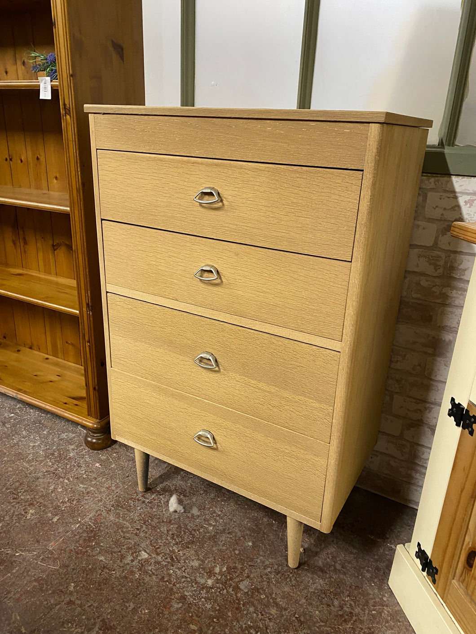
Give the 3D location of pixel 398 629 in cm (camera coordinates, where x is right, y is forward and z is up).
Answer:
(42, 121, -81)

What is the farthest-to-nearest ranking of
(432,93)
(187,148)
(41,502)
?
1. (41,502)
2. (432,93)
3. (187,148)

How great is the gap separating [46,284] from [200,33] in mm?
1207

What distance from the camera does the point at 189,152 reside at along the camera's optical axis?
3.61 feet

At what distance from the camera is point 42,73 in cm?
165

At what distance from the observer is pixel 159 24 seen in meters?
1.70

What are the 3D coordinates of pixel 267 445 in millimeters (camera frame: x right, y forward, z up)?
(79, 1229, -339)

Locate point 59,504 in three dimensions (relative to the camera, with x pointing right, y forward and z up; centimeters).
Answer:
(-60, 156, -63)

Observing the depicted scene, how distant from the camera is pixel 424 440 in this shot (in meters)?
1.53

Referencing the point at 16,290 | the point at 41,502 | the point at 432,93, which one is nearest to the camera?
the point at 432,93

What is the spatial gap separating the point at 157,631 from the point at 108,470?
0.66 meters

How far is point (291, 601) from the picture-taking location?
1.27 m

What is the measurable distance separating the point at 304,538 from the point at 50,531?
798mm

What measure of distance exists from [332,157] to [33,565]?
1353 millimetres

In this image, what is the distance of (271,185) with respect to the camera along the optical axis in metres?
1.02

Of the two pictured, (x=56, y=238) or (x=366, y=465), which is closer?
(x=366, y=465)

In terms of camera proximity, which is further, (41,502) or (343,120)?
(41,502)

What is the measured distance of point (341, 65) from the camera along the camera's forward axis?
4.68ft

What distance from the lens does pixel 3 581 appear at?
1287 mm

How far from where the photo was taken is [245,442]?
1.27 m

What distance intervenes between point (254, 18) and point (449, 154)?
0.79 metres

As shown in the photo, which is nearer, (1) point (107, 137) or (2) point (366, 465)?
(1) point (107, 137)

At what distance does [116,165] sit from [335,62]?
757mm
